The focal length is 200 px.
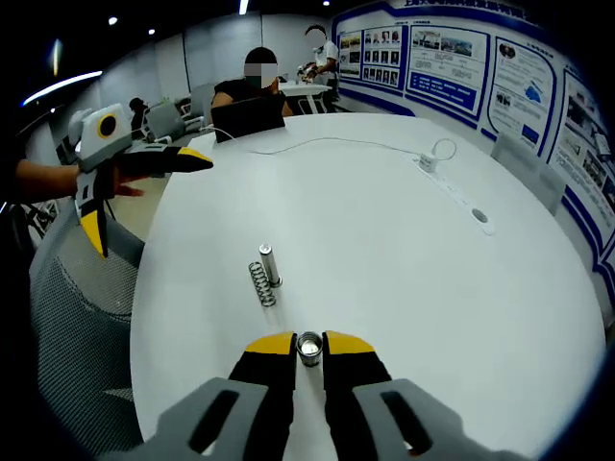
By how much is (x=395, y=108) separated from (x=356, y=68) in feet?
4.322

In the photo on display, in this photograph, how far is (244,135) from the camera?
557 mm

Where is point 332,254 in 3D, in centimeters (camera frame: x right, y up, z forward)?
(2.5, -2.0, 24.1)

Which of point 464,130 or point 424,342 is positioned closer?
point 424,342

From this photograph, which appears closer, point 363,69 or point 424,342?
point 424,342

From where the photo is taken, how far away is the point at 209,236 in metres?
0.263

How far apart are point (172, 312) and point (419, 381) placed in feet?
0.893

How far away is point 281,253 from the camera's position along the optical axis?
244 mm

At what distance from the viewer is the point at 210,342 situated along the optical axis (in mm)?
166

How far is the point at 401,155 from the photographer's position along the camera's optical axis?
17.54 inches

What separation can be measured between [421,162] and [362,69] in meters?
3.559

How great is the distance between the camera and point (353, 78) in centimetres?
289.0

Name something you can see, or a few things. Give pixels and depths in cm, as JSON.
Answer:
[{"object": "gripped pin", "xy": [307, 349], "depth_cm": 11.1}]

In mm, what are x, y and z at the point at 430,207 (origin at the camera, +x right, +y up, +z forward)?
(208, 52, 304)

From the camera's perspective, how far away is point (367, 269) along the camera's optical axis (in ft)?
0.741

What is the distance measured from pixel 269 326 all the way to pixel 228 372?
6.4 centimetres

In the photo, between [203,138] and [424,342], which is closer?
[424,342]

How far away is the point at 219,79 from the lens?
2.920 meters
